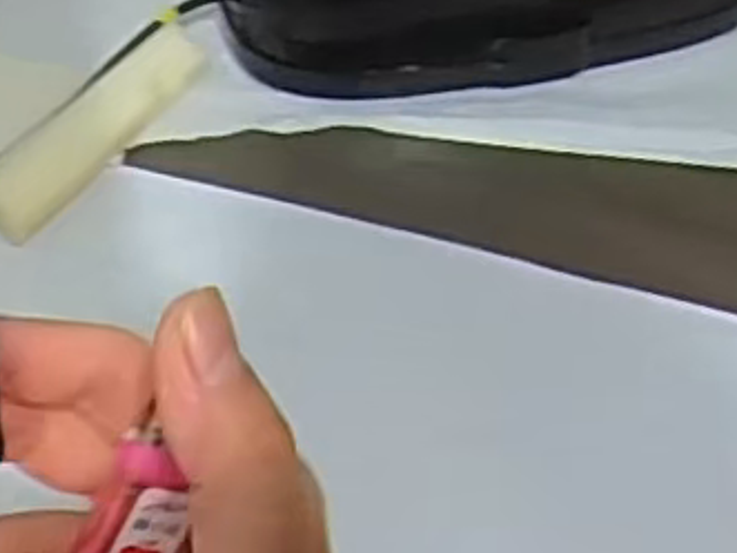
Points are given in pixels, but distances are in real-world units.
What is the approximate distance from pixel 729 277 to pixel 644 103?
0.327 ft

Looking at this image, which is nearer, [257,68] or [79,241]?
[79,241]

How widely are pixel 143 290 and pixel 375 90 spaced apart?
16.8 centimetres

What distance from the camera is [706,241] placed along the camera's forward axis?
673 mm

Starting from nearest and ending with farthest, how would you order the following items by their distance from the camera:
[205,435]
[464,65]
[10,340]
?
[205,435] → [10,340] → [464,65]

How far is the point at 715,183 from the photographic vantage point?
26.33 inches

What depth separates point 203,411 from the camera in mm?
215

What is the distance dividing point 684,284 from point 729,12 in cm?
15.4

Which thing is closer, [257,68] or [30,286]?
[30,286]

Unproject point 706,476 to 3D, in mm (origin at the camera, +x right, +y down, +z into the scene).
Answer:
(139, 82, 551)

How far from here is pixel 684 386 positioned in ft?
1.849

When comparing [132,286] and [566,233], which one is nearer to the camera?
[132,286]

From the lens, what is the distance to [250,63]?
686 millimetres

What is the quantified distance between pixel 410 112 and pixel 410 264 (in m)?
0.108

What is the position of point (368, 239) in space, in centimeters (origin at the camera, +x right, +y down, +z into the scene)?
(0.0, -1.8, 61.3)

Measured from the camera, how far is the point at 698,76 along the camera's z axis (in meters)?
0.691

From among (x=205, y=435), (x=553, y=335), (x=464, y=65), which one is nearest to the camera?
(x=205, y=435)

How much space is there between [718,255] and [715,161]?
0.157ft

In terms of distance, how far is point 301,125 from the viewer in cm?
67.6

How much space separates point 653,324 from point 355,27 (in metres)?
0.223

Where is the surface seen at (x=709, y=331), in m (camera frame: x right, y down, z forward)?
(0.147, 0.023, 0.572)

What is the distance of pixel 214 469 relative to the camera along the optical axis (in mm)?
216

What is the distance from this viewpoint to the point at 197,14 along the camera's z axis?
0.706 m
